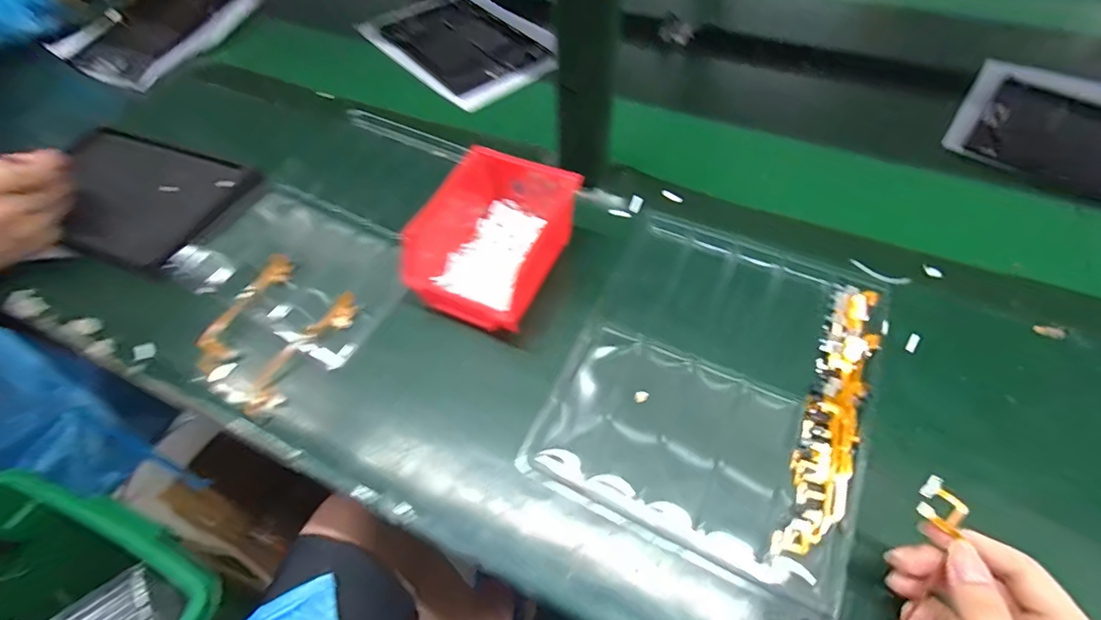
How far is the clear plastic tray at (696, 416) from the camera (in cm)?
37.5
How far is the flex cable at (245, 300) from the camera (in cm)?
42.3
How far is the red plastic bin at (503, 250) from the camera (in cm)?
41.5
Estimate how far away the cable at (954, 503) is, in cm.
26.5
